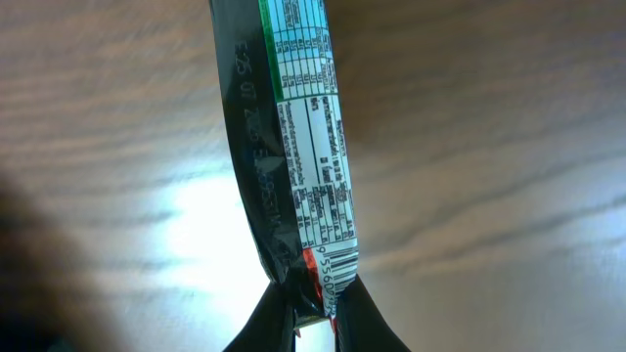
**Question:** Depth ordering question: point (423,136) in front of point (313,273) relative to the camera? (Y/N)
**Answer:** N

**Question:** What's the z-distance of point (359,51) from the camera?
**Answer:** About 11.3 centimetres from the camera.

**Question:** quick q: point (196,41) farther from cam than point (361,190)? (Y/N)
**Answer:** N

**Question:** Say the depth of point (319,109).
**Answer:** Depth: 6.3 centimetres.

